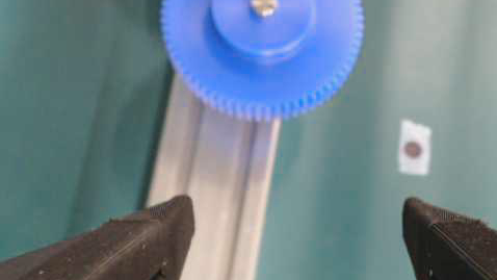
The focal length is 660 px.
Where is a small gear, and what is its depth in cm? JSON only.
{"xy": [262, 16], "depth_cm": 30.6}
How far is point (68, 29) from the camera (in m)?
0.389
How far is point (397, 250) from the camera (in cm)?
36.3
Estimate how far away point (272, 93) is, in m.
0.312
